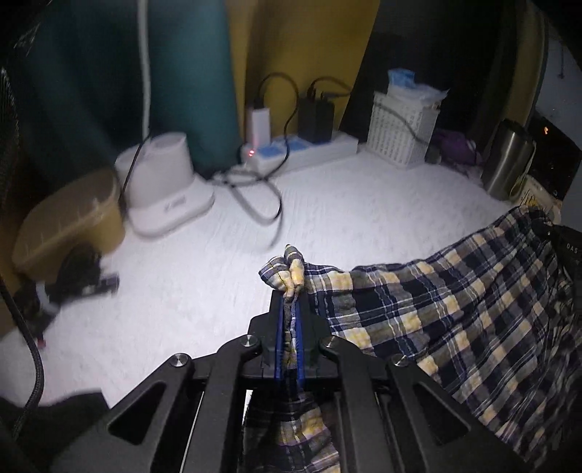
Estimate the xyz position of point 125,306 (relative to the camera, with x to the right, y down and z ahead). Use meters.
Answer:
(-0.141, 0.056, 0.148)

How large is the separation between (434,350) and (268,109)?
1.064ft

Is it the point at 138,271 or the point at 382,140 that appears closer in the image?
the point at 138,271

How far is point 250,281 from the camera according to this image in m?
0.180

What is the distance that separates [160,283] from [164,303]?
0.021 metres

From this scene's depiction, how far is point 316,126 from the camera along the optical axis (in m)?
0.290

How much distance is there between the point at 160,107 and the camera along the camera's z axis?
0.591ft

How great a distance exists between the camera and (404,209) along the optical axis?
0.845 ft

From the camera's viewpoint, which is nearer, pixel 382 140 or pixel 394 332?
pixel 394 332

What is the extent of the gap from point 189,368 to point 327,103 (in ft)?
1.083

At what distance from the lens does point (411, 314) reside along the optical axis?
131 millimetres

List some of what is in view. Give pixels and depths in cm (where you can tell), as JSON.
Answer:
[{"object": "pants", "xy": [455, 309], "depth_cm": 13.5}, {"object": "tan box", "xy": [69, 229]}]

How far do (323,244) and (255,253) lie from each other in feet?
0.213

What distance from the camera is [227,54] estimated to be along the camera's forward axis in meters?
0.154

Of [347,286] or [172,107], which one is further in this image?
[172,107]

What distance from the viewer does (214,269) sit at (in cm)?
18.6

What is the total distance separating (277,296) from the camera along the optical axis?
0.394ft

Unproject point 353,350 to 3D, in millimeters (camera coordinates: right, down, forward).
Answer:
(23, 39, 72)
